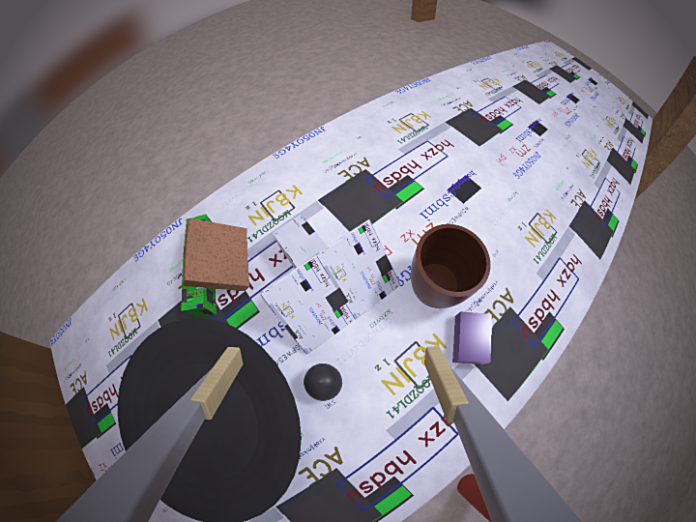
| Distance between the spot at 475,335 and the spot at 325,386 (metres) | 0.168 |
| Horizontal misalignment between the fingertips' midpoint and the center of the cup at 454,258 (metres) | 0.149 |
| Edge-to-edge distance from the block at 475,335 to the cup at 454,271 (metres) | 0.009 |
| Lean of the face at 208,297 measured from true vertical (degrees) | 1 |
